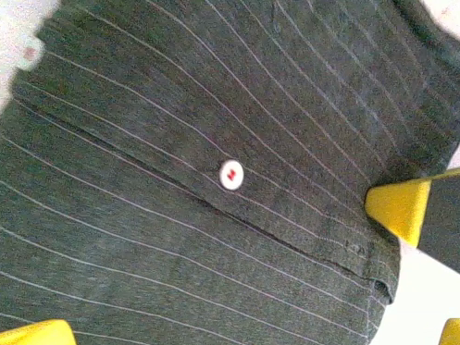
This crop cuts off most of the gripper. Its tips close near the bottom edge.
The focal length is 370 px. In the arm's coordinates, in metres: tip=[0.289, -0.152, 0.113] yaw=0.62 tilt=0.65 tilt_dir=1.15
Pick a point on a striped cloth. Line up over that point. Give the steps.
Striped cloth: pixel (217, 305)
Spot straight below the gripper: (158, 264)
Gap right in the image ~ 0.030 m
Gap up in the image ~ -0.028 m
Image right, in the arm's axes = (cos(yaw), sin(yaw)) = (cos(0.62), sin(0.62)) = (0.814, 0.581)
Image up, in the arm's axes = (-sin(yaw), cos(yaw)) = (-0.581, 0.814)
Move = gap right * image right + gap up * image up = 0.030 * (0.814, 0.581) + (-0.028) * (-0.581, 0.814) = (0.041, -0.005) m
New position = tip + move = (0.289, -0.152) + (0.041, -0.005) = (0.330, -0.157) m
Length of the move = sqrt(0.041**2 + (-0.005)**2) = 0.041 m
Lined up before moving (within 0.02 m)? 0.041 >= 0.02, so no
